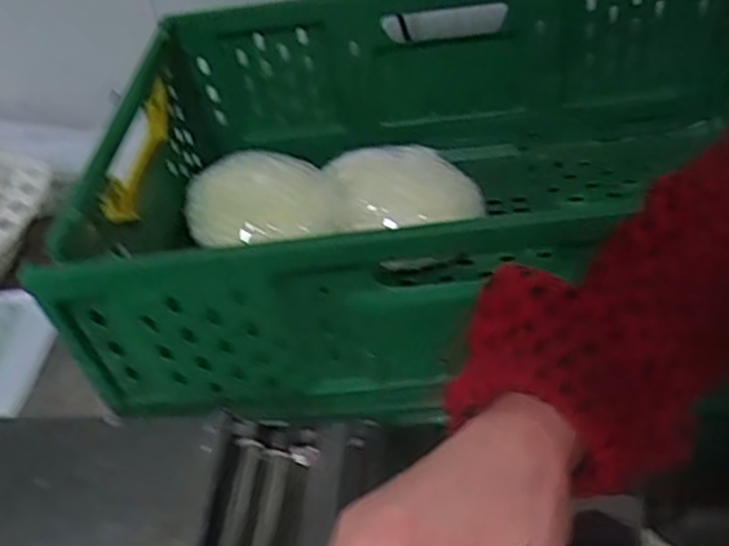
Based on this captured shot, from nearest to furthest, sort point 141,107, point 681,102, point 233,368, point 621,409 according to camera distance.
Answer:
point 621,409
point 233,368
point 141,107
point 681,102

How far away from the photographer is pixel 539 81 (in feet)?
2.734

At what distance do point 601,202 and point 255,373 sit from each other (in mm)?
423

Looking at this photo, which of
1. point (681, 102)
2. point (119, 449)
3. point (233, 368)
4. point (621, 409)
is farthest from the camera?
point (681, 102)

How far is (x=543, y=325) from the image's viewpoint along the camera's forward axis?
0.299 metres

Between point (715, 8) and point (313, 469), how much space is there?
62.5cm

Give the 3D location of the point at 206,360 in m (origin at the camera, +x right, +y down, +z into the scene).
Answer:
(-0.118, 0.066, 0.578)

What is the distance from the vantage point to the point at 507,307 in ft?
1.044

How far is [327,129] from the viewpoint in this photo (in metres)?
0.875

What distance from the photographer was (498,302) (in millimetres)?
330

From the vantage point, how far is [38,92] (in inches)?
42.34

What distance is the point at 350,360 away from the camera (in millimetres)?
585

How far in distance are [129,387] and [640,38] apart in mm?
624

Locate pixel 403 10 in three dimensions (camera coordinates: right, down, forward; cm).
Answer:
(4.1, -27.1, 78.3)

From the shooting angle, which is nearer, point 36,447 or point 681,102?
point 36,447

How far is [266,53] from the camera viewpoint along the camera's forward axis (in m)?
0.817

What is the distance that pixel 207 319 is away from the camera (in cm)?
55.0

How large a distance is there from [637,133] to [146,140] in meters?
0.533

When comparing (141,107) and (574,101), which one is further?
(574,101)

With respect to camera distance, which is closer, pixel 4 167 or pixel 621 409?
pixel 621 409

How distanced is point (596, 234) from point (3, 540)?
393mm

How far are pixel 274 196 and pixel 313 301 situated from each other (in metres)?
0.230

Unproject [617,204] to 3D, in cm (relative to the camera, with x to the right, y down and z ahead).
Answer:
(27.0, -7.3, 79.7)
